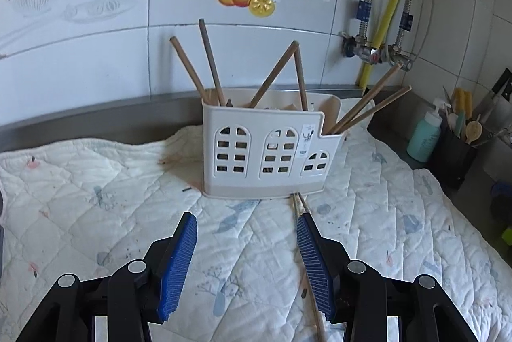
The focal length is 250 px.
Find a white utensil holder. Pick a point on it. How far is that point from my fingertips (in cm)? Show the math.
Where the fingertips would meet: pixel (246, 220), depth ≈ 13.1 cm
White utensil holder: pixel (272, 150), depth ≈ 31.7 cm
Forward = object depth − fingertip depth = 31.7 − 13.1 = 18.6 cm
Right of the fingertips ≈ 3.3 cm
Down from the fingertips ≈ -4.1 cm
Straight-line distance = √(forward² + right² + down²) = √(18.6² + 3.3² + (-4.1)²) = 19.3 cm
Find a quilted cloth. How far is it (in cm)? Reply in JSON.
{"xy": [85, 206], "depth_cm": 30.1}
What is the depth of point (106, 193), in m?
0.330
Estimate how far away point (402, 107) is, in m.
0.594
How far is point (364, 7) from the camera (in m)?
0.375
